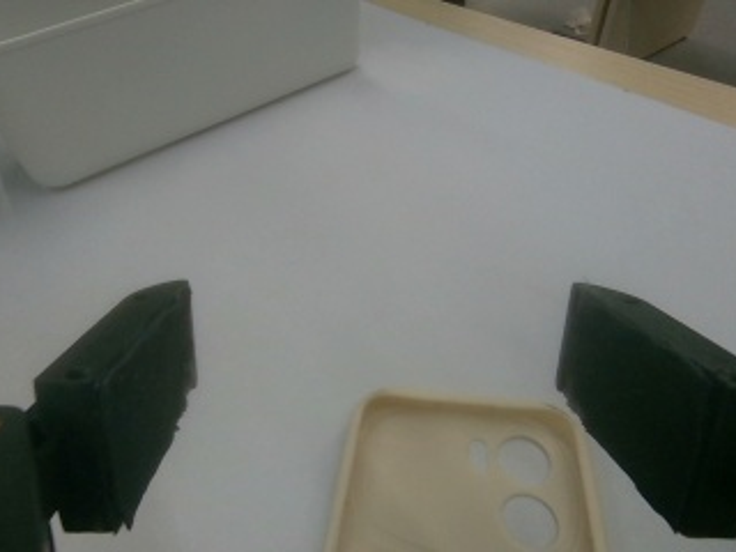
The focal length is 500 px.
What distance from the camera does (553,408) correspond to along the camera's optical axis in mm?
187

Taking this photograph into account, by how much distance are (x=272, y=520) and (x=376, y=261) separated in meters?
0.131

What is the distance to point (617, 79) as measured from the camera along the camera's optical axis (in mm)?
419

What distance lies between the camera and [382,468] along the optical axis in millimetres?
181

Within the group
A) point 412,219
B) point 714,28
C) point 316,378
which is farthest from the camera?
point 714,28

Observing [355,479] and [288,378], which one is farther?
[288,378]

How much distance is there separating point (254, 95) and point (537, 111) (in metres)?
0.197

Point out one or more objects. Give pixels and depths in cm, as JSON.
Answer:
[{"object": "white bin", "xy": [155, 70], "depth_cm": 30.2}]

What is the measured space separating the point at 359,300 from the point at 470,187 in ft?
0.342

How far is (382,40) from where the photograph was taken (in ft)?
1.443

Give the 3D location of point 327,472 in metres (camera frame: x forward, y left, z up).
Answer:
(0.181, 0.015, -0.072)

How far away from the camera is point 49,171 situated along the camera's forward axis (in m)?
0.296

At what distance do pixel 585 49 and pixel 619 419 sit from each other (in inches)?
18.29

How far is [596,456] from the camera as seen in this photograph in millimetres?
181

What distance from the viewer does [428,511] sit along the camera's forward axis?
0.557 ft

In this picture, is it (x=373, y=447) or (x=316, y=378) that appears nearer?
(x=373, y=447)

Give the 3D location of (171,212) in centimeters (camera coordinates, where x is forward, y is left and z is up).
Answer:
(28.9, 11.7, 3.8)

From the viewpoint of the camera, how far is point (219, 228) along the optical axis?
277mm
